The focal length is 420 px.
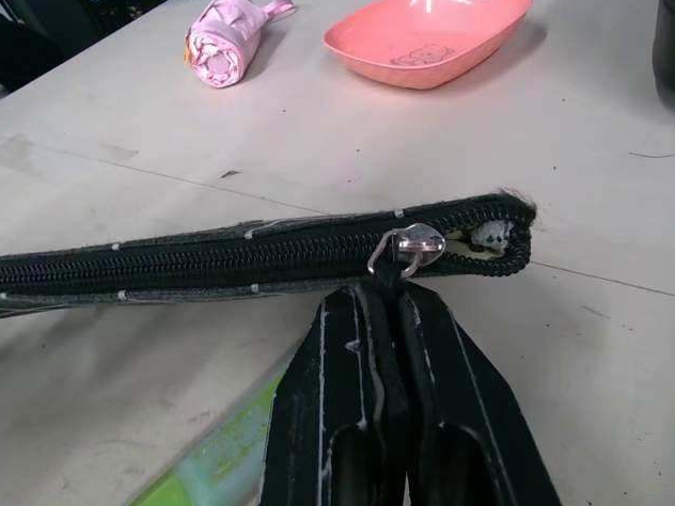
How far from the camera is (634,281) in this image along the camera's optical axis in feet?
0.570

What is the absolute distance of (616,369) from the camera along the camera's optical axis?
15.2 cm

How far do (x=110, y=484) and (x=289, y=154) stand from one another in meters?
0.214

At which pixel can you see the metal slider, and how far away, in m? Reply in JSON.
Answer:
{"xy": [407, 249], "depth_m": 0.089}

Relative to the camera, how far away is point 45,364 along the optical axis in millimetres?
214

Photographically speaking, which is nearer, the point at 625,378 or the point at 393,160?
the point at 625,378

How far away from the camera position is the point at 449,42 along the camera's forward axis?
329mm

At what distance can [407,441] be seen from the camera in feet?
0.202

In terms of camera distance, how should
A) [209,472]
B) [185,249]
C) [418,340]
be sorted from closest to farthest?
[418,340] < [185,249] < [209,472]

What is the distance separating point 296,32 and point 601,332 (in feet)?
1.337

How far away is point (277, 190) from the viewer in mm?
270

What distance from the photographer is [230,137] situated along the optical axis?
32.9 cm

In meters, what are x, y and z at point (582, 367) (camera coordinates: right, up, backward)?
(0.090, -0.042, -0.155)

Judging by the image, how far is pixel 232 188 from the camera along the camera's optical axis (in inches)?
11.13

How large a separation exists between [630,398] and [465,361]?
117 millimetres

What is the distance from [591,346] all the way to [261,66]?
36.8 centimetres

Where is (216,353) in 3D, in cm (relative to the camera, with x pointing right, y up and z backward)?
(-5.7, -4.7, -19.7)

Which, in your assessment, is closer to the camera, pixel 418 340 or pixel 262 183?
pixel 418 340
